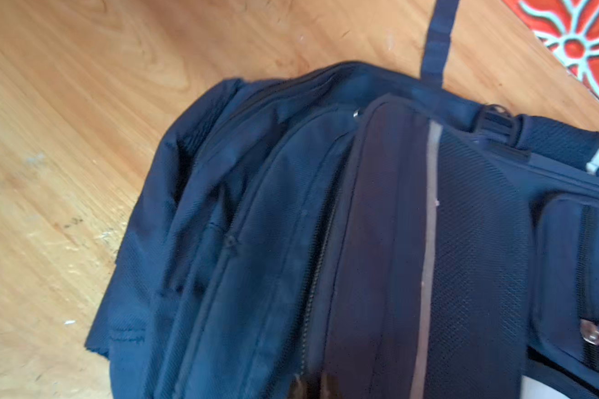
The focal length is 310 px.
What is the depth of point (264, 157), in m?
0.176
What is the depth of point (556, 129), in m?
0.255
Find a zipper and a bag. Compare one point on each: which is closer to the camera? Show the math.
Zipper: at (589, 213), depth ≈ 22.4 cm
Bag: at (425, 352), depth ≈ 15.7 cm
Comparison: 15.7 < 22.4
Closer to the camera: bag
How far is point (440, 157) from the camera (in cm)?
18.8
